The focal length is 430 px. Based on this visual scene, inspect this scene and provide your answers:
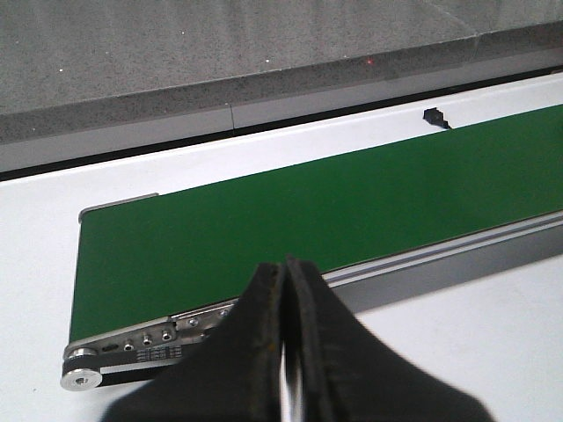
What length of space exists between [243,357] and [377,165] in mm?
409

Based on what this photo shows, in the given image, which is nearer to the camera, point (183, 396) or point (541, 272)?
point (183, 396)

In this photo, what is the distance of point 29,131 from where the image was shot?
566 millimetres

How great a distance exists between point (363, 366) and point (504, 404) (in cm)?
34.2

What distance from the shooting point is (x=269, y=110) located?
63.6cm

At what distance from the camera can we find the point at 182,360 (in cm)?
7.2

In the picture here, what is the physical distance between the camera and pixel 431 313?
0.403 metres

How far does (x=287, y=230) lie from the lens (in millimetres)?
401

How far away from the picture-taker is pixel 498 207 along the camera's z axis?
403mm

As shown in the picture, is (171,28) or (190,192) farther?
(171,28)

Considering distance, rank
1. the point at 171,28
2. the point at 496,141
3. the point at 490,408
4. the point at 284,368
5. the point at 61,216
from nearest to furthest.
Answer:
the point at 284,368 < the point at 490,408 < the point at 496,141 < the point at 61,216 < the point at 171,28

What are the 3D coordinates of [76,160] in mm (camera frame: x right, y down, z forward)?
(-290, -44, 613)

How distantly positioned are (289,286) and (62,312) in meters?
0.401

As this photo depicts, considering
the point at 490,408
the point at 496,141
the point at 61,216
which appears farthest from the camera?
the point at 61,216

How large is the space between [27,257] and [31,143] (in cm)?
17.1

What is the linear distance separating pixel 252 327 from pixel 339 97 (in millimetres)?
603

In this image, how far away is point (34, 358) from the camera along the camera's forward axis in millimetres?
394

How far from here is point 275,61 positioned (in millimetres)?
606

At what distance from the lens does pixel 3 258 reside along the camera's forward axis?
0.490m

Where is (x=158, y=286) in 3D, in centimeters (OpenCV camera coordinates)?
(-10.3, 7.9, 36.2)

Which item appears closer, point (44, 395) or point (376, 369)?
point (376, 369)

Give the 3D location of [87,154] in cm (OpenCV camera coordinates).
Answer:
(-27.5, -5.2, 61.3)

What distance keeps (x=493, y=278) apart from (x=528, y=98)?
1.222 ft
